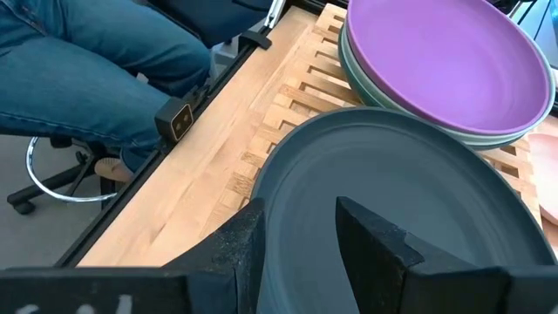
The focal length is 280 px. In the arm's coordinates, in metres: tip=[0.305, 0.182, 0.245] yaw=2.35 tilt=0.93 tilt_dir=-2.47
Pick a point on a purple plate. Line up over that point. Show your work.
Purple plate: at (445, 53)
Going straight down, the gripper lands at: (280, 247)
Offset right in the image ≈ 0.166 m
Offset up in the image ≈ 0.196 m
Image right, in the arm's axes = (cos(yaw), sin(yaw)) = (cos(2.35), sin(2.35)) = (-0.703, 0.711)
Image up, in the arm's axes = (-sin(yaw), cos(yaw)) = (-0.711, -0.703)
Move = offset right × image right + offset up × image up = 0.166 × (-0.703, 0.711) + 0.196 × (-0.711, -0.703) = (-0.256, -0.020) m
Target = tip + move = (0.305, 0.182) + (-0.256, -0.020) = (0.049, 0.162) m
Length of the move = √((-0.256)² + (-0.020)²) = 0.257 m
Lined up already (within 0.02 m)? 0.257 ≥ 0.02, so no
